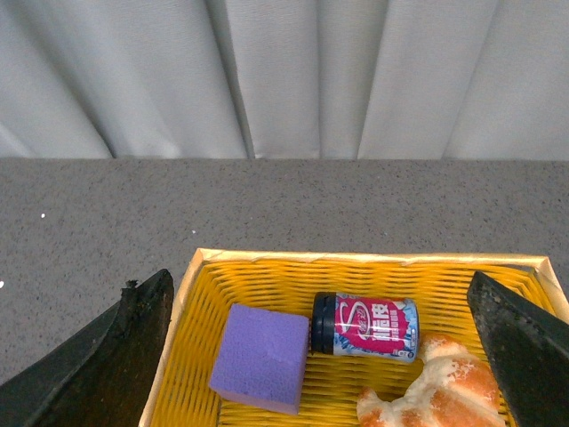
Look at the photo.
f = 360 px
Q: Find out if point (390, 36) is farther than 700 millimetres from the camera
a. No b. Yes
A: a
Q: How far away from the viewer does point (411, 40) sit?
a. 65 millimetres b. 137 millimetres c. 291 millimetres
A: c
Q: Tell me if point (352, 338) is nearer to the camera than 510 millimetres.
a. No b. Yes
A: b
